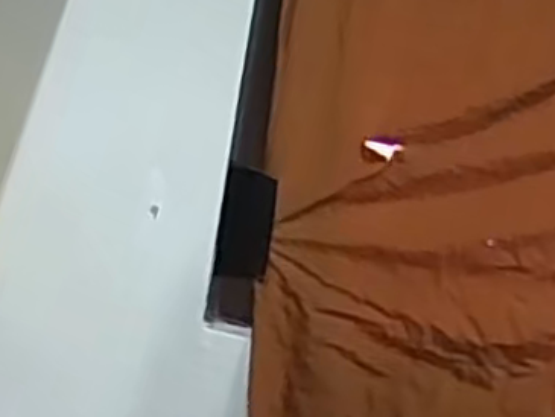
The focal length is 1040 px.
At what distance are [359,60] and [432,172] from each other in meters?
0.107

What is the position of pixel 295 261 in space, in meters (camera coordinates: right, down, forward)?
(0.015, 0.045, 0.898)

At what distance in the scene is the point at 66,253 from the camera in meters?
0.929

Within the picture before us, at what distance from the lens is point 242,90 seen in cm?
84.1

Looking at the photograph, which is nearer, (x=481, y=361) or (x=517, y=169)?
(x=517, y=169)

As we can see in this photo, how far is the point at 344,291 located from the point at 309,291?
0.099ft

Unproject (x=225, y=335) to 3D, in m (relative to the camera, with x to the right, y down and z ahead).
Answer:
(-0.048, 0.118, 0.961)

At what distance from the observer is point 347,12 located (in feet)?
2.575

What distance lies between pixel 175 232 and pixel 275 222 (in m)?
0.092

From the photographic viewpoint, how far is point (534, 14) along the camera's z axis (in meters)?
0.770

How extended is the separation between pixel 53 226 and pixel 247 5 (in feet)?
0.914

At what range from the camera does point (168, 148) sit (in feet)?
2.881

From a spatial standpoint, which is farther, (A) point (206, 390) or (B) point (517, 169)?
(A) point (206, 390)

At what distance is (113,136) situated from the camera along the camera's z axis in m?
0.878

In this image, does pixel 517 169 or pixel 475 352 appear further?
pixel 475 352

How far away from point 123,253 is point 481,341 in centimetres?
32.2

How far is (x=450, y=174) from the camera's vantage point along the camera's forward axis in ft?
2.722

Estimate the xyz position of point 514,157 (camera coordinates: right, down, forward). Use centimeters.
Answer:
(18.3, -3.9, 81.9)

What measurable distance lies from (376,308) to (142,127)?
0.834 feet

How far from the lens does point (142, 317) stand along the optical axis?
956mm

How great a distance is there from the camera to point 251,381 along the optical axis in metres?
0.970
